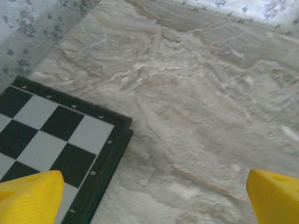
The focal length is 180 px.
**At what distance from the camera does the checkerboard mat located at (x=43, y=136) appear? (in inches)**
Close to 8.7 inches.

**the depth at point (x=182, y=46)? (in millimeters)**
Estimated at 373 millimeters.

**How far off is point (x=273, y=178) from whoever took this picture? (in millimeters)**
Close to 77 millimeters.

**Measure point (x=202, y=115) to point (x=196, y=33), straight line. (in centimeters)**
Somewhere around 20.6 centimeters.

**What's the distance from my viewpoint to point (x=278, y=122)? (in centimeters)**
Its depth is about 29.5 centimeters.

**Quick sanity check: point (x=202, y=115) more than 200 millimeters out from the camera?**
yes

